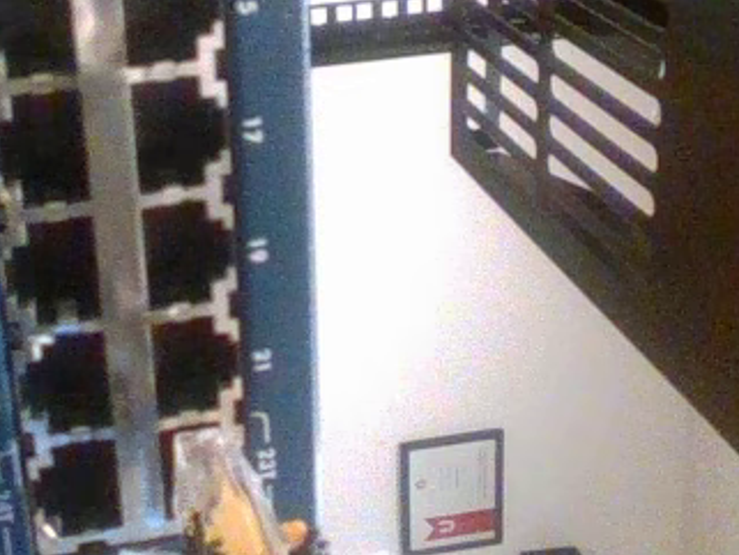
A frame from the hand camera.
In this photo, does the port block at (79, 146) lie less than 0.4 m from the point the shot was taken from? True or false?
true
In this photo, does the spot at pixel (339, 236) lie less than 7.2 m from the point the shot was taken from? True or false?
true
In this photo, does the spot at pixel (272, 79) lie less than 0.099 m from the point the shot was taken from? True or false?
false
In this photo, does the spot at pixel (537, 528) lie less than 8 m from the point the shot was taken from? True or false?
true
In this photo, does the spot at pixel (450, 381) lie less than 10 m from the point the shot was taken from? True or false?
true
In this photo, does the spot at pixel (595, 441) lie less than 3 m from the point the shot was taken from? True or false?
false
